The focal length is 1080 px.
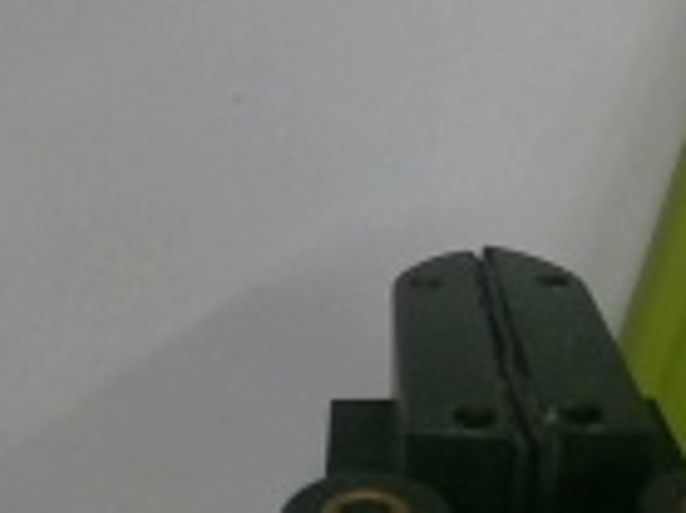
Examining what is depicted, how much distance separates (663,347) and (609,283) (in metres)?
0.014

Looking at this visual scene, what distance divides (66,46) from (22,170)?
0.019 metres

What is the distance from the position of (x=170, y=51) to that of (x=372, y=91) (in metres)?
0.026

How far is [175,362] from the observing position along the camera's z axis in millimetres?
118

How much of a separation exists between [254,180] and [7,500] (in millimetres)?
46

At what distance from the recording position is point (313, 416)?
115mm

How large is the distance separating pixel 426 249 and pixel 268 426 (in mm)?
28

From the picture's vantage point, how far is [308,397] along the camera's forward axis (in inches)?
4.58

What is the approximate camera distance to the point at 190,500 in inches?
4.38

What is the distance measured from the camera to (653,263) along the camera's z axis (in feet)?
0.374

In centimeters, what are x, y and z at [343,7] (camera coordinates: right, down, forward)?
(0.0, -3.2, 14.1)

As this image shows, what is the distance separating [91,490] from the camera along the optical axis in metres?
0.111

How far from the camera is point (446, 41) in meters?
0.139

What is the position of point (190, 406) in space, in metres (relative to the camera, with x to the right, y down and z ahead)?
(-0.016, 0.016, 0.116)

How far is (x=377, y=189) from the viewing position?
128 millimetres

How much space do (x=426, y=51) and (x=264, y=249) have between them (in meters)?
0.035

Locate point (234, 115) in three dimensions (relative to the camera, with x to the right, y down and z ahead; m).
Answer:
(-0.013, -0.017, 0.133)

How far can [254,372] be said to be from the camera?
0.118 metres
